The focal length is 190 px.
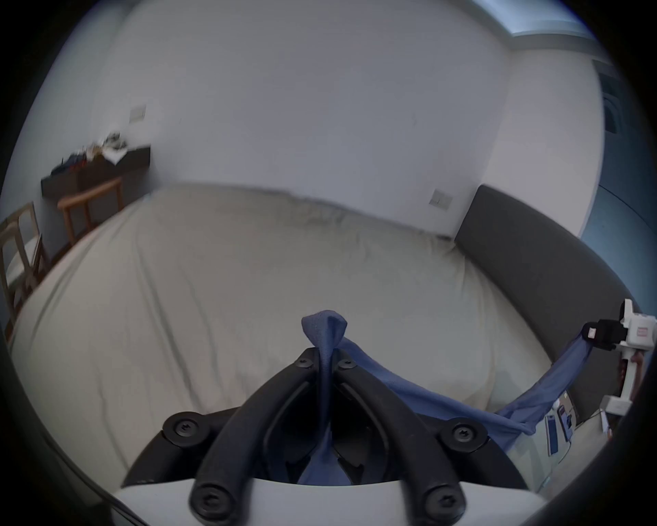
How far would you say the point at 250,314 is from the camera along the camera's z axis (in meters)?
0.389

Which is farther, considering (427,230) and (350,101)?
(427,230)

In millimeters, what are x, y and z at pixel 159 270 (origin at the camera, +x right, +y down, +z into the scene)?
(-445, 18, 388)

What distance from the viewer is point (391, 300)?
565 millimetres

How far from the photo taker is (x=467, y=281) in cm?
83.7

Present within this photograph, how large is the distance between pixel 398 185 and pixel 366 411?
123.2 centimetres

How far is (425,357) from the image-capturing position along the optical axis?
0.406 m

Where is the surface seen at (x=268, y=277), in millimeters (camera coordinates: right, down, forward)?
(-162, 36, 503)

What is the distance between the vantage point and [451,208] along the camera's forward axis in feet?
3.843

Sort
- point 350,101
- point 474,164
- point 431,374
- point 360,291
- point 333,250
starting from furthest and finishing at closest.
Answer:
point 474,164 > point 350,101 > point 333,250 > point 360,291 > point 431,374

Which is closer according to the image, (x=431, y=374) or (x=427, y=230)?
(x=431, y=374)

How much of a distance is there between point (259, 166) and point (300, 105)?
1.366 ft

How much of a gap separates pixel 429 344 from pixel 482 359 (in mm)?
213

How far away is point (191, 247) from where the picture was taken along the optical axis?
0.502 m

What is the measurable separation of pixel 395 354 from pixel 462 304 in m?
0.452

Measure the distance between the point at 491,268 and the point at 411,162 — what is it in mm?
805

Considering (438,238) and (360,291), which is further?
(438,238)

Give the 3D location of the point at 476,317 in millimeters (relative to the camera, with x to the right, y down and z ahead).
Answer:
(567, 206, 594)

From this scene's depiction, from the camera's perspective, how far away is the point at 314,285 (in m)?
0.532

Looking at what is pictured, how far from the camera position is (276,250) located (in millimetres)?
618

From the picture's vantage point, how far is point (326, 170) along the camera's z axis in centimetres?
102.2

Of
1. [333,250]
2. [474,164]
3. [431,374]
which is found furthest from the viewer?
[474,164]

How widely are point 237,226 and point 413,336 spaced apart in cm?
69.5
